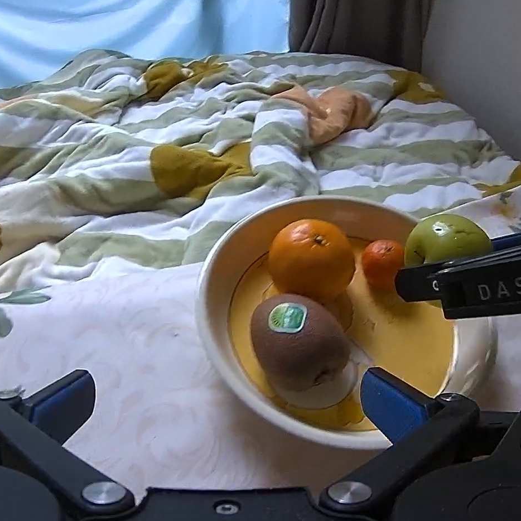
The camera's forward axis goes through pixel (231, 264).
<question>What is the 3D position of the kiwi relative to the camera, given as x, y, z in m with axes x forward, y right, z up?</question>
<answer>(0.216, 0.040, -0.037)</answer>
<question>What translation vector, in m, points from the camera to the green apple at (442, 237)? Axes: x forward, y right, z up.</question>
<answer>(0.194, 0.111, 0.021)</answer>
